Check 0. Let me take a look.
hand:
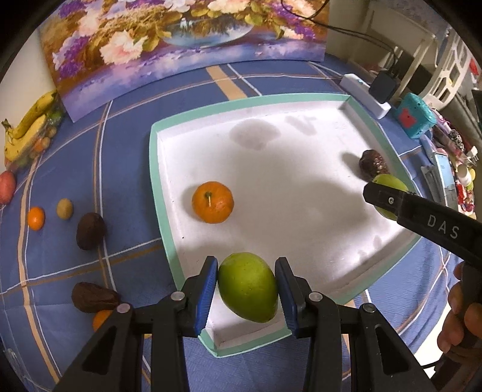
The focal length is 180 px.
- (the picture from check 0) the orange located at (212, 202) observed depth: 0.142 metres
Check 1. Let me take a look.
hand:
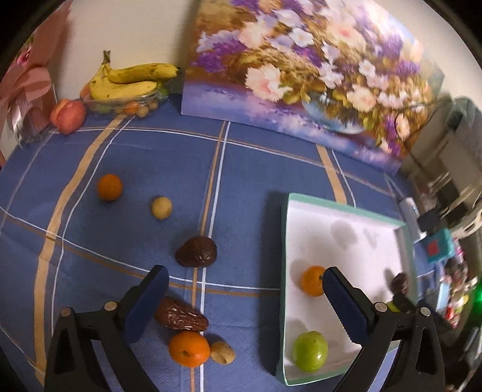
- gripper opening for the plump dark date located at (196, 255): 0.043 metres
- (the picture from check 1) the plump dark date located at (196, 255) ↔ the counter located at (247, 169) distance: 0.155 metres
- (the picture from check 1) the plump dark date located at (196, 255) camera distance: 0.174 metres
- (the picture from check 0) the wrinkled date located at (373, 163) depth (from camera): 0.170 metres
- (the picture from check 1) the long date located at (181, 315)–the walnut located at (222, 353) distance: 0.054 metres
